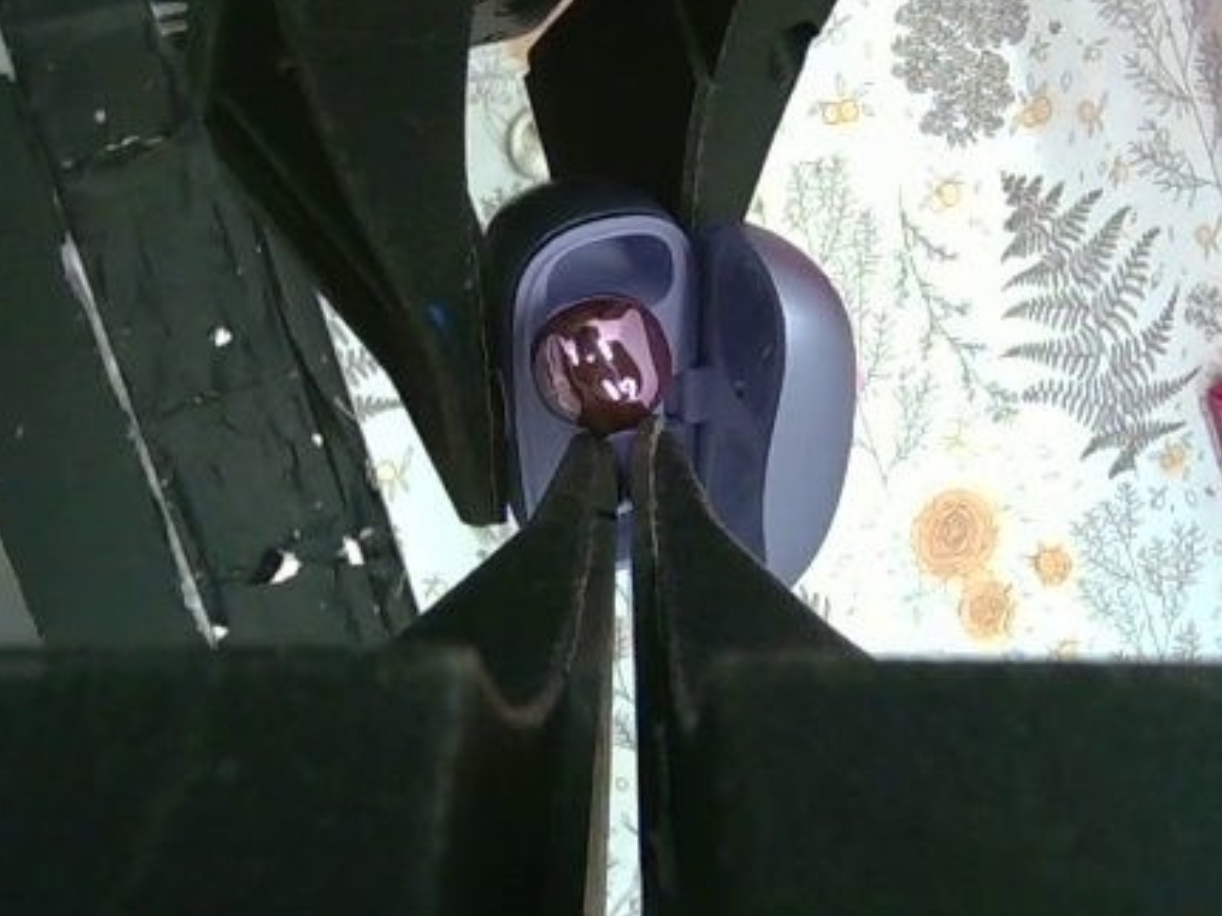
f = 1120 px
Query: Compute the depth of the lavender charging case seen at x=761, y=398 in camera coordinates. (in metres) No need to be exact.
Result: 0.15m
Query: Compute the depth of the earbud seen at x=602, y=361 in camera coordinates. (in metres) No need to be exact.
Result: 0.14m
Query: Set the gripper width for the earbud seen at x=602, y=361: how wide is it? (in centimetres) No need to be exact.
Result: 2cm
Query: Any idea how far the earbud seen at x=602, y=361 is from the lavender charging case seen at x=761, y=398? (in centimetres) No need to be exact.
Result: 2cm
